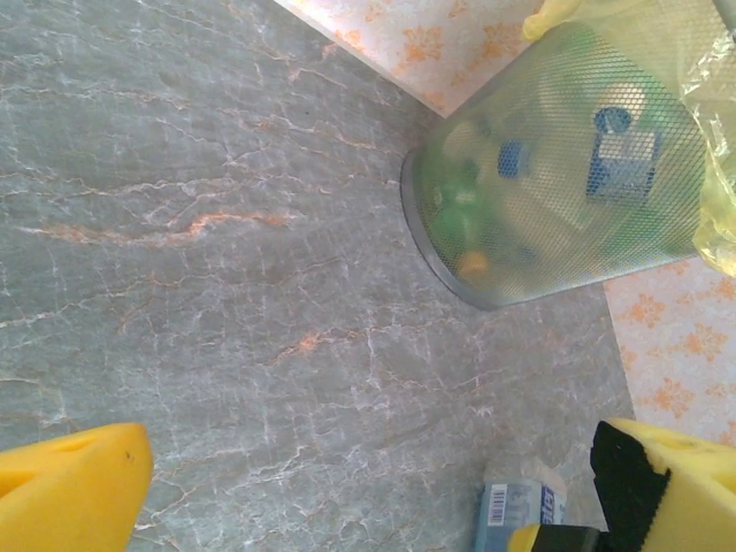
the spot at pixel (143, 140) camera distance = 304mm
the bin at pixel (553, 171) distance from viewpoint = 344mm
foreground pick, the spot at pixel (147, 422) vs the spot at pixel (79, 446) = the spot at pixel (79, 446)
the spot at pixel (114, 243) depth value = 270mm
the spot at pixel (225, 135) observed depth = 351mm
the spot at pixel (138, 521)–the bin at pixel (553, 171) distance = 352mm
the spot at pixel (138, 521) distance to camera = 230mm
